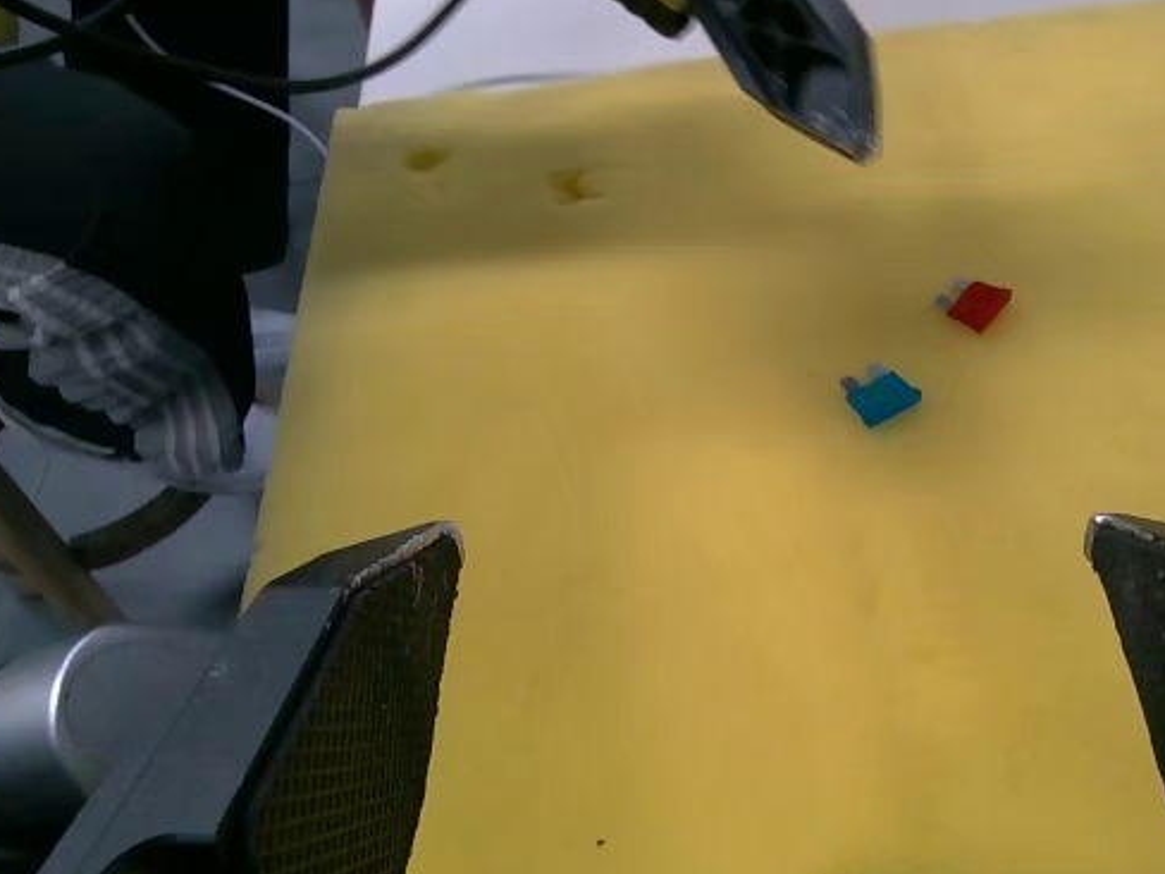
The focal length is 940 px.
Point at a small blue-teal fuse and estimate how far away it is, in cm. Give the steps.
Pixel: (879, 395)
Opposite edges: (852, 405), (904, 379)
Size in pixels = √((904 - 852)² + (405 - 379)²) = 58 px
True size ≈ 1.8 cm
Depth = focal length × true size / size in pixels = 940 × 1.8 / 58 = 29.2 cm
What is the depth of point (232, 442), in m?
0.78
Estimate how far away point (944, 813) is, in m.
0.20
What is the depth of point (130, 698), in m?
0.38
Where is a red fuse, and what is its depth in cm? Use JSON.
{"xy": [970, 304], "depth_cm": 29.0}
